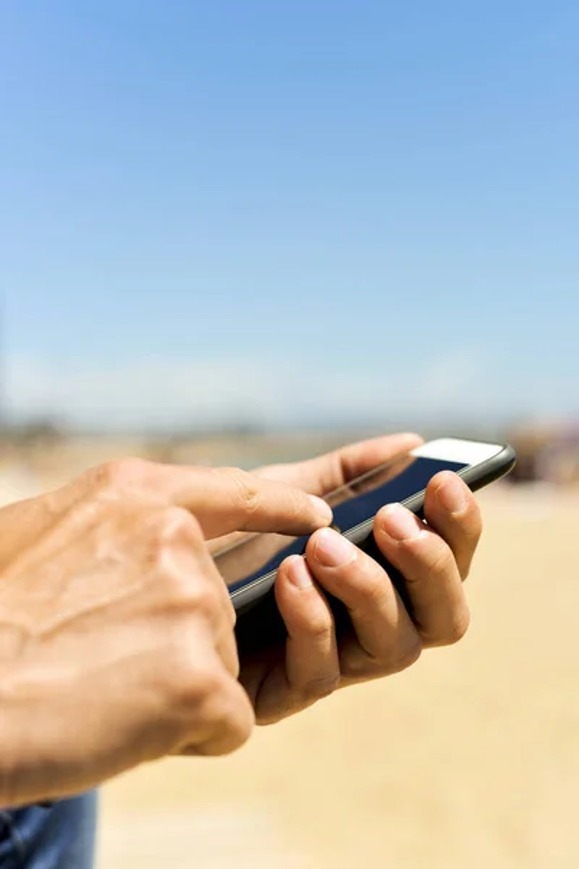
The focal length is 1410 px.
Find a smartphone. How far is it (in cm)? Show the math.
Pixel: (353, 525)
Endpoints: (235, 606), (498, 443)
Size in pixels = √((498 - 235)² + (606 - 443)²) = 309 px
True size ≈ 12.0 cm
Depth = focal length · true size / size in pixels = 1410 · 12.0 / 309 = 54.8 cm
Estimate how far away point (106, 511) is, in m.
0.433
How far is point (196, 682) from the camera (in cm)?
39.1
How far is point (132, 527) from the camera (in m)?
0.426
